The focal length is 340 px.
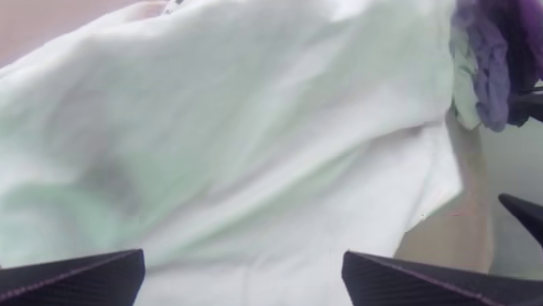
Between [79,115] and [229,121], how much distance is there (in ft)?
0.176

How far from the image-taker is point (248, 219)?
0.133 m

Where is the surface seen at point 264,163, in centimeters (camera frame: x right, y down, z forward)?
(-0.3, 0.4, 13.6)

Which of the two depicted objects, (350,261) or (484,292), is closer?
(484,292)

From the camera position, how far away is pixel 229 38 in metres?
0.113

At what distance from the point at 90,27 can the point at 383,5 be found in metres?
0.142

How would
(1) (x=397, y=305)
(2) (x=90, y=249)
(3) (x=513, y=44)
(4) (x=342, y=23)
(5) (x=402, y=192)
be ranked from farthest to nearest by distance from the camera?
(3) (x=513, y=44) > (5) (x=402, y=192) > (4) (x=342, y=23) > (2) (x=90, y=249) > (1) (x=397, y=305)

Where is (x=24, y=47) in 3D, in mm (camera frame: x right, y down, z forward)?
(-114, -52, 123)

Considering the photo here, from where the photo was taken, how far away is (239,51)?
4.63 inches

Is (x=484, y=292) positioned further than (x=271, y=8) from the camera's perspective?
No

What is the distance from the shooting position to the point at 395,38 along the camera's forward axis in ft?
0.520

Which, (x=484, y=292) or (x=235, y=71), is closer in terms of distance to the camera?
(x=484, y=292)

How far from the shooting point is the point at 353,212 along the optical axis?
0.160 m

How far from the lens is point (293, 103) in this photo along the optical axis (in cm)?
13.6

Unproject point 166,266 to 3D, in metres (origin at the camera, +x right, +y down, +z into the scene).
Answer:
(-0.040, 0.043, 0.120)

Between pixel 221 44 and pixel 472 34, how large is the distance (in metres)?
0.389

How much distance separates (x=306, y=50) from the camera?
0.442 ft

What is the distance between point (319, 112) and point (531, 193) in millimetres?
1387

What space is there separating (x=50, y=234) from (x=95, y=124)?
4.0 cm

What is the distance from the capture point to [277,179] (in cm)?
13.8

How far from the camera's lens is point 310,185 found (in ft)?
0.483

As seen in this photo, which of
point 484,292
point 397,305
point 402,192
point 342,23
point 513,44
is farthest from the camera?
point 513,44

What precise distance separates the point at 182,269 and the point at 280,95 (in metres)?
0.078
